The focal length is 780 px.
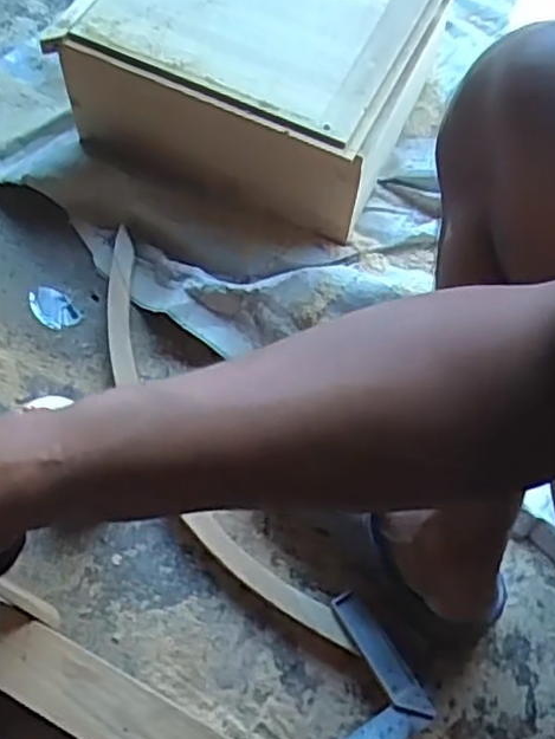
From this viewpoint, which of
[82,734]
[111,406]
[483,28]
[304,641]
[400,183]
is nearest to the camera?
[111,406]

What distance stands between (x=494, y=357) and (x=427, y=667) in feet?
1.632

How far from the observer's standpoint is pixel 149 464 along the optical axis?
273 mm

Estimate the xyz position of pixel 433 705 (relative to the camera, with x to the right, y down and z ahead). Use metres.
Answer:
(0.135, 0.290, 0.695)

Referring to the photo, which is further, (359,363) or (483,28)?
(483,28)

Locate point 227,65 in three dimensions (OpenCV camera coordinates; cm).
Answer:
(-5.1, -31.0, 77.5)

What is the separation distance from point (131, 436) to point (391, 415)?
0.094 metres

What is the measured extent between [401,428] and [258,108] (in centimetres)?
55.6

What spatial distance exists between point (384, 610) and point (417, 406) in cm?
46.7

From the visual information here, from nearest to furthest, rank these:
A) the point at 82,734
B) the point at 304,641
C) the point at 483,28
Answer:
1. the point at 82,734
2. the point at 304,641
3. the point at 483,28

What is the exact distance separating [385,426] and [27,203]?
69.2 centimetres

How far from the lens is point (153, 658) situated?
0.693 m

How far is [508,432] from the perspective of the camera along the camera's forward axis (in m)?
0.291

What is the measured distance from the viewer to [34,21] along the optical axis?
1016mm

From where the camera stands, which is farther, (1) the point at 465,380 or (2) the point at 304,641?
(2) the point at 304,641

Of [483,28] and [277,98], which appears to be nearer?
[277,98]

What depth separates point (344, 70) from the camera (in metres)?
0.775

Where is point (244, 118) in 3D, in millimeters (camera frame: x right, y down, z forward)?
(-33, -248, 754)

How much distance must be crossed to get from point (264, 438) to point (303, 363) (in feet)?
0.107

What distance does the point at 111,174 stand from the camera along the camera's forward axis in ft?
2.789

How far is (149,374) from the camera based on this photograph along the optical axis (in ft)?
2.619

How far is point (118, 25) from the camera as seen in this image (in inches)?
30.97

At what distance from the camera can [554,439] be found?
303mm
